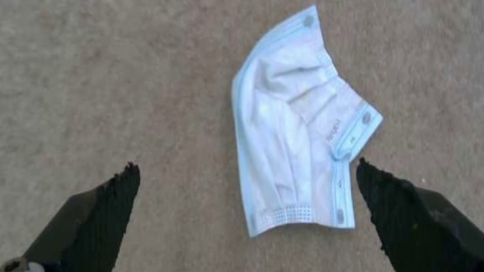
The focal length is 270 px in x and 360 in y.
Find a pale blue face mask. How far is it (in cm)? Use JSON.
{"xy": [304, 123], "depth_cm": 20.5}
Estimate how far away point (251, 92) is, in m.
0.202
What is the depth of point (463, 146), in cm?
22.1
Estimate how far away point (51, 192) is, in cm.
19.5
